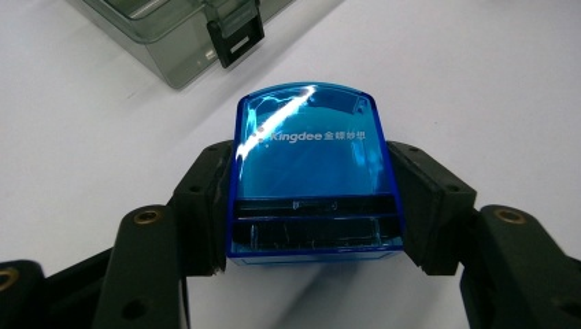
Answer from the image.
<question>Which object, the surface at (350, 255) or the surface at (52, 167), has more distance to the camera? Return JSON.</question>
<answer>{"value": "surface at (52, 167)"}</answer>
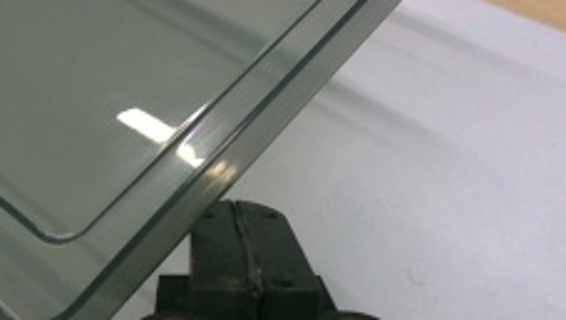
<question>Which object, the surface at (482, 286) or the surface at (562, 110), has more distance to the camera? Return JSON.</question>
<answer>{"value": "surface at (562, 110)"}</answer>
